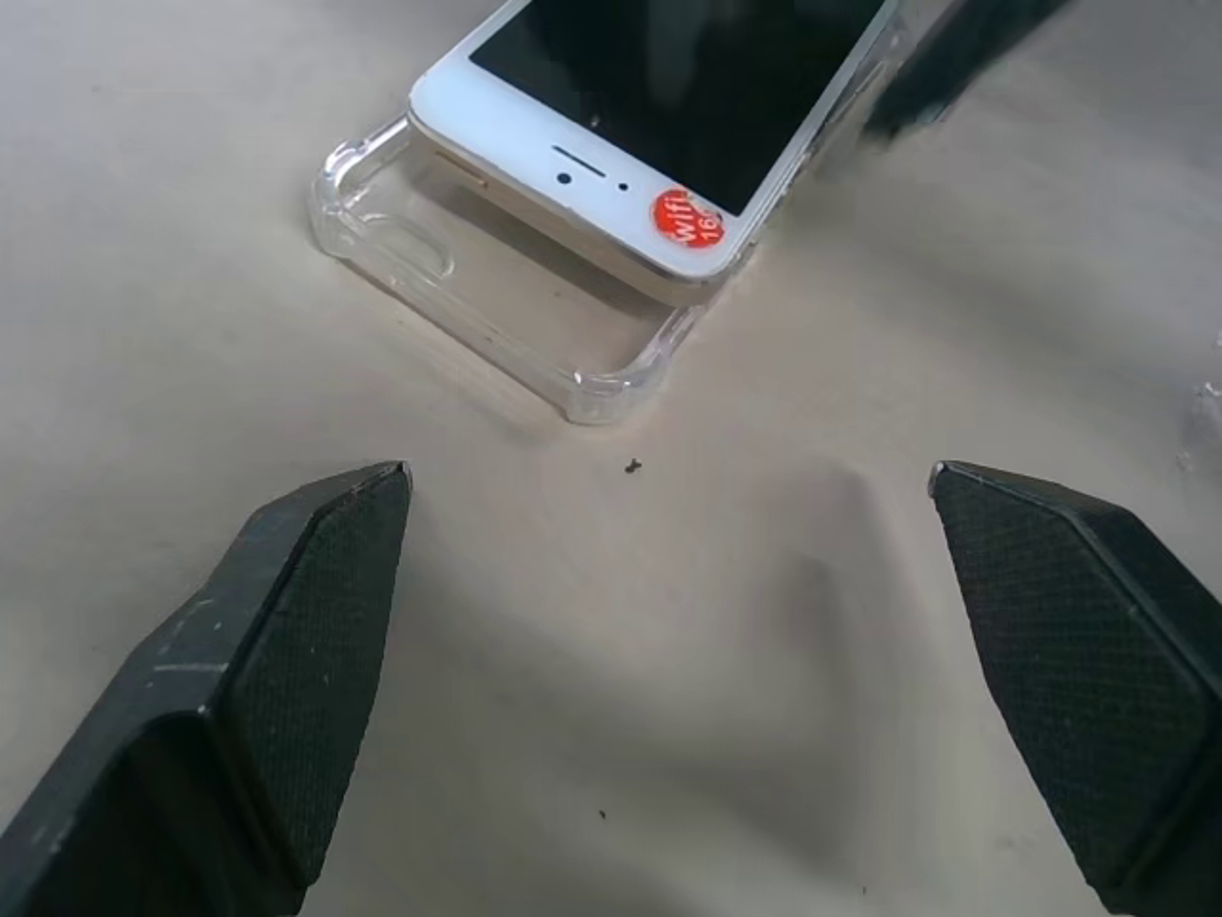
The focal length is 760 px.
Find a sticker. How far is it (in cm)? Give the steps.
Position in the image: (680, 218)
Opposite edges: (656, 200), (717, 243)
Size in pixels = sqrt((717 - 656)^2 + (243 - 200)^2) = 75 px
Real size: about 1.2 cm
Distance from the camera = focal length * real size / size in pixels = 760 * 1.2 / 75 = 12.2 cm
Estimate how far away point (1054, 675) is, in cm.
7.3
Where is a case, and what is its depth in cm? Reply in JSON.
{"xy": [587, 342], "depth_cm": 12.2}
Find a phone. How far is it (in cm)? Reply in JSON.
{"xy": [642, 128], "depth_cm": 12.3}
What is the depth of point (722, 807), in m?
0.096
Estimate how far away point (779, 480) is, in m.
0.119
